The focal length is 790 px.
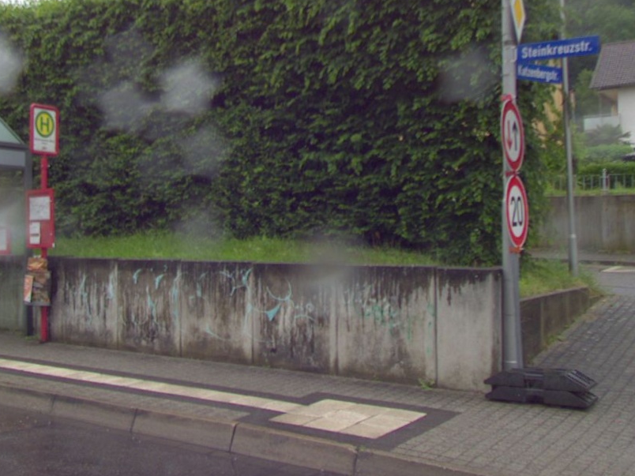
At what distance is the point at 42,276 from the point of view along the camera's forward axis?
959 centimetres

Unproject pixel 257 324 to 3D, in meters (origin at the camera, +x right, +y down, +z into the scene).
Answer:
(-0.64, 0.87, 8.26)

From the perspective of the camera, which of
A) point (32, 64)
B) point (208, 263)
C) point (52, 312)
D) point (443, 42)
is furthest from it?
point (32, 64)

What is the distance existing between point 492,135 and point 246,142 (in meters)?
3.16

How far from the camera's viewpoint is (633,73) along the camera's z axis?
6.83m

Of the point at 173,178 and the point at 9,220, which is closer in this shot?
the point at 9,220

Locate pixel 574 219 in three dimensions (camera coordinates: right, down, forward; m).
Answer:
(3.14, -0.24, 10.41)

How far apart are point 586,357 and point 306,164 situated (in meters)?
4.14

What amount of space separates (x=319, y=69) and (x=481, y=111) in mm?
2097

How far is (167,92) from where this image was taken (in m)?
11.6

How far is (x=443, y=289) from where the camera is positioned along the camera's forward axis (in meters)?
7.26

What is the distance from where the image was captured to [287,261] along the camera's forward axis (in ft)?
26.5

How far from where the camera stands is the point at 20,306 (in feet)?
35.6

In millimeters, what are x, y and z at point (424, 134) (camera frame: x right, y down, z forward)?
(1205, -1163, 9389)

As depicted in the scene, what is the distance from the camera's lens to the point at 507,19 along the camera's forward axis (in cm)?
714

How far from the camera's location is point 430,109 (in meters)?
9.35

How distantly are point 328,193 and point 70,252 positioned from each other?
156 inches

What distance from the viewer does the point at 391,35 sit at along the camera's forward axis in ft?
30.1

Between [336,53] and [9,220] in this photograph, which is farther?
[9,220]

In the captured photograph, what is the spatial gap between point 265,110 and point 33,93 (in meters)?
4.73

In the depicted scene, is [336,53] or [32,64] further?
[32,64]

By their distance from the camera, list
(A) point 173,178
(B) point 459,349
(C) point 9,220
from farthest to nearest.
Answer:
(A) point 173,178 > (C) point 9,220 > (B) point 459,349

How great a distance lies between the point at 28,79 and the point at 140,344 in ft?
20.2
